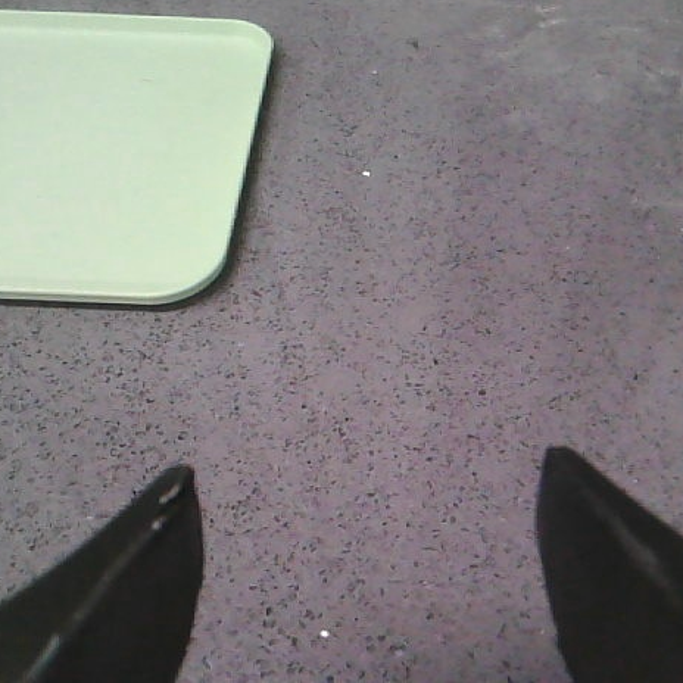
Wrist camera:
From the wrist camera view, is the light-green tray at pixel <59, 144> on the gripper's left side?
Yep.
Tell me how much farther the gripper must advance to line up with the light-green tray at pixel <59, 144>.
35.2 centimeters.
